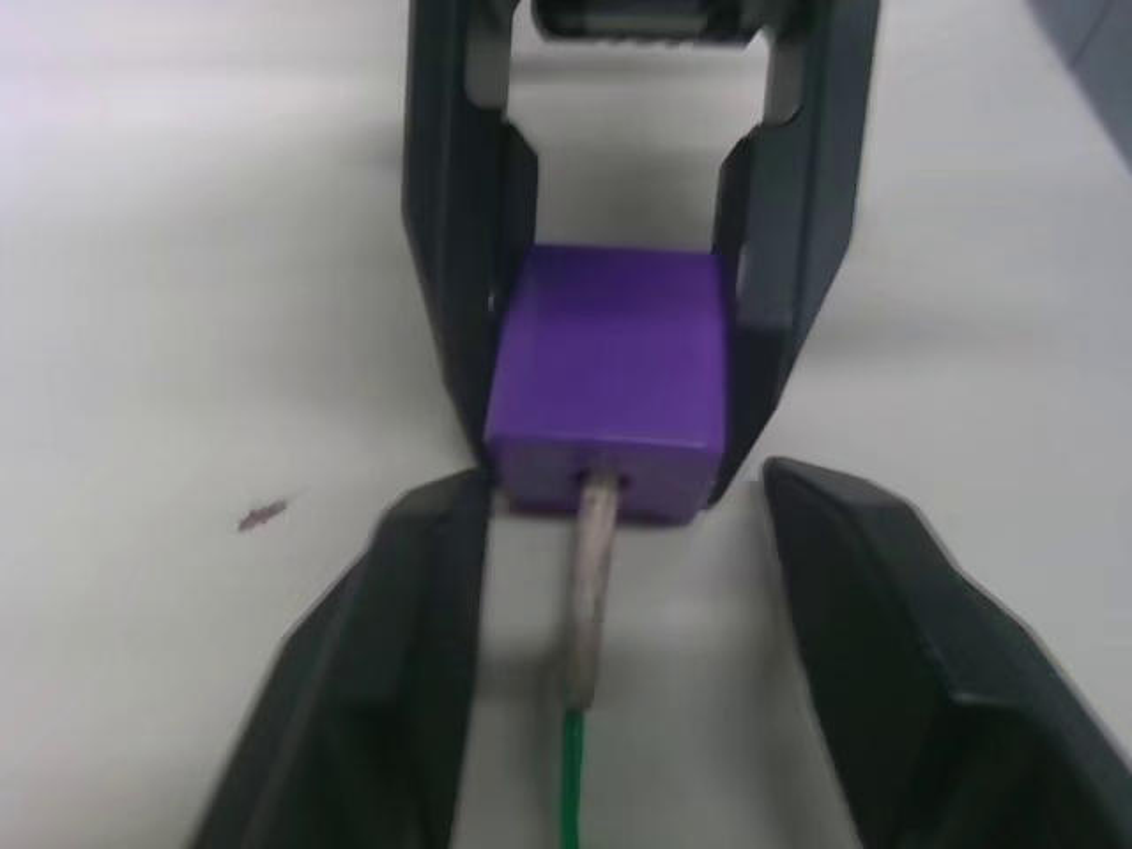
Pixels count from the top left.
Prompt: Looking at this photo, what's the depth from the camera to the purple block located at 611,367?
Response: 8.8 centimeters

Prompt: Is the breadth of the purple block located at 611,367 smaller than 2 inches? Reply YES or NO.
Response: YES

